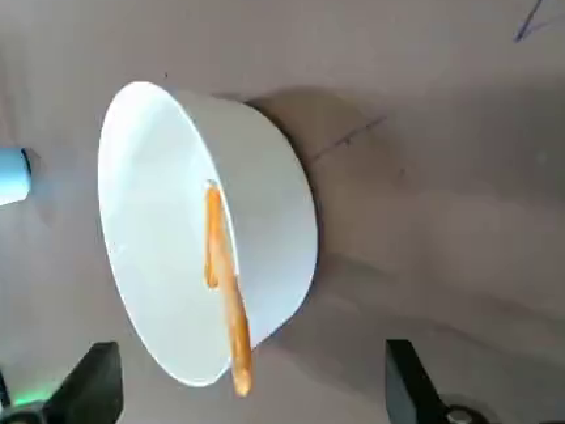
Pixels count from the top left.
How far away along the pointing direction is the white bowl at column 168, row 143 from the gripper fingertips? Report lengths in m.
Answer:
0.081 meters.
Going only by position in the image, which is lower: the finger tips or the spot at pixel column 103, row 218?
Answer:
In the image, the finger tips appear lower than the spot at pixel column 103, row 218.
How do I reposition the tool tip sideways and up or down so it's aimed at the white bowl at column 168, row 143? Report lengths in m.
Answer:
The offset is 0.044 meters left and 0.058 meters up.
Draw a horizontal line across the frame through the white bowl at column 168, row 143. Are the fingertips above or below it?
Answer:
The fingertips appear below the white bowl at column 168, row 143 in the frame.
